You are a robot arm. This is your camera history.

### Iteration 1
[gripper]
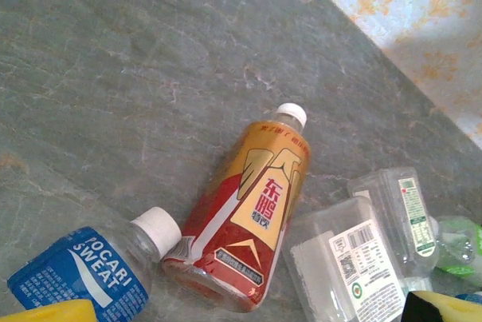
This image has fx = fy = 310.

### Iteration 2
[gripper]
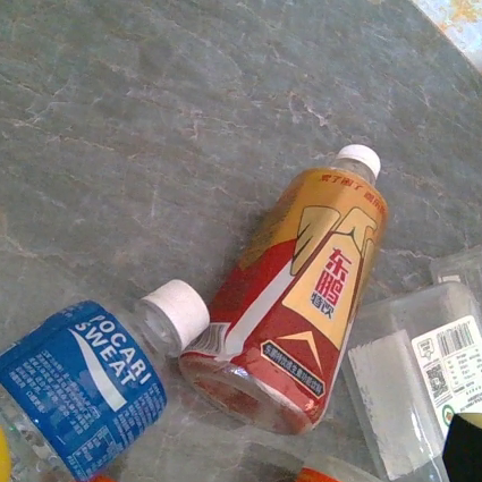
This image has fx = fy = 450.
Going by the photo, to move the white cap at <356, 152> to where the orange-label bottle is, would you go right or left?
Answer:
Left.
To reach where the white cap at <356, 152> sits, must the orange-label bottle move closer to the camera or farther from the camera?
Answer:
Farther.
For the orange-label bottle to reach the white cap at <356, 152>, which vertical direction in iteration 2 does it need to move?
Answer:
Up.
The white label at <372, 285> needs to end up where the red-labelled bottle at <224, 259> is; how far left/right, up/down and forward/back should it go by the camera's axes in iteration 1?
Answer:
120 millimeters left; 38 millimeters up; 72 millimeters back.
